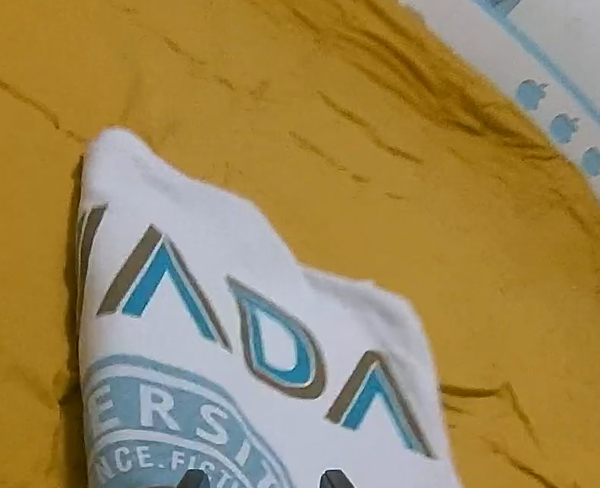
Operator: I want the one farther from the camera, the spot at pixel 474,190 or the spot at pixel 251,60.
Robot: the spot at pixel 474,190
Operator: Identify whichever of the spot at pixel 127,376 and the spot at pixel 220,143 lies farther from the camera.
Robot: the spot at pixel 220,143
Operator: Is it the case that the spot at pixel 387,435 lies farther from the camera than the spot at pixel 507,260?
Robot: no
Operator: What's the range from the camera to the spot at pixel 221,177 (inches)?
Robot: 18 inches
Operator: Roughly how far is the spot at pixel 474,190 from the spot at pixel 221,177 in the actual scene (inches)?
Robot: 37 inches
